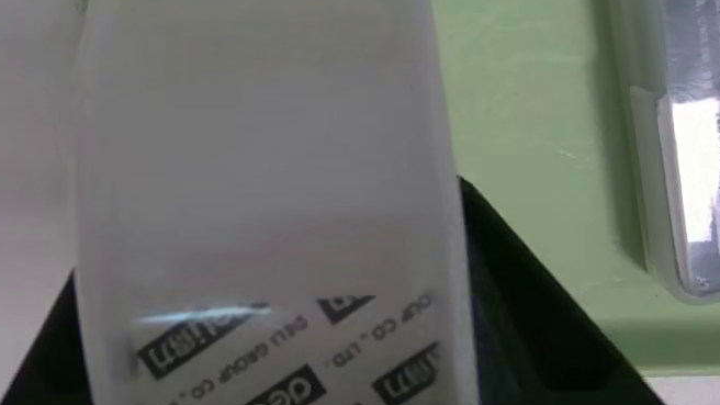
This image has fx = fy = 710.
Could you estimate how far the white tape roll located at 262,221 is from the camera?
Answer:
The camera is 7.7 cm from the white tape roll located at 262,221.
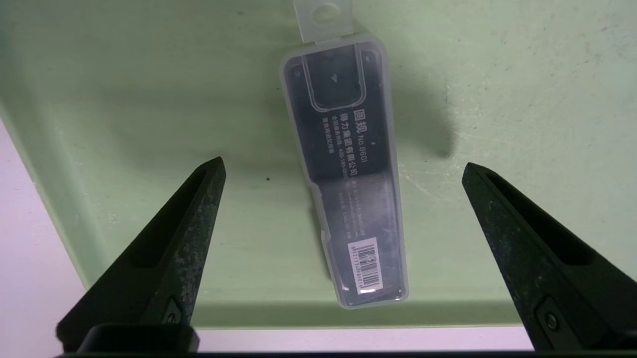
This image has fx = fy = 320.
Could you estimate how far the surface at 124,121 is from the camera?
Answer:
The camera is 12.4 cm from the surface at 124,121.
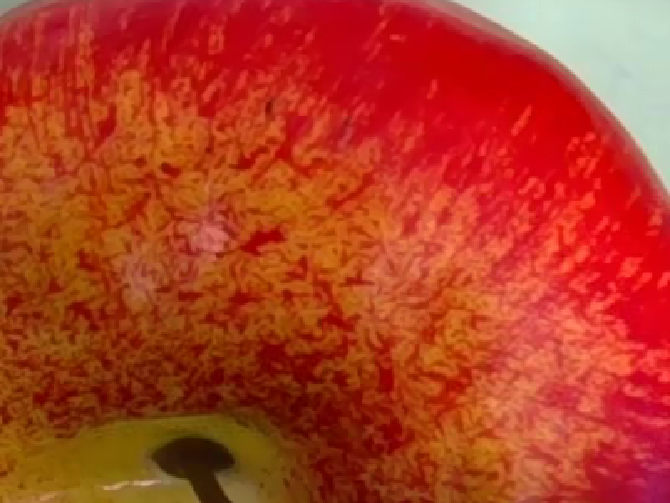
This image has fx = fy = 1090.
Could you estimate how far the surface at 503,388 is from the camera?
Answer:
The camera is 7.2 cm from the surface at 503,388.
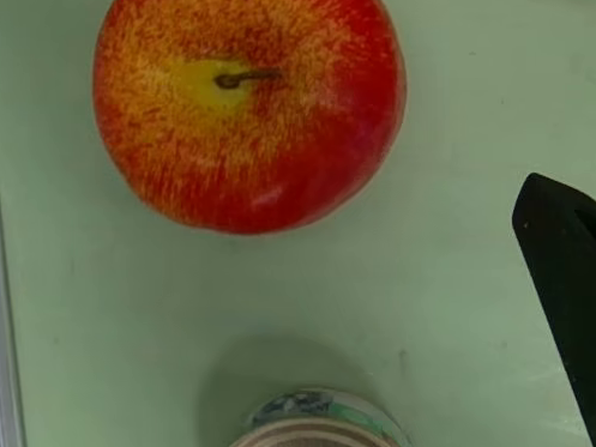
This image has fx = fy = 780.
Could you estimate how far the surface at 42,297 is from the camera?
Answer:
The camera is 25.9 cm from the surface at 42,297.
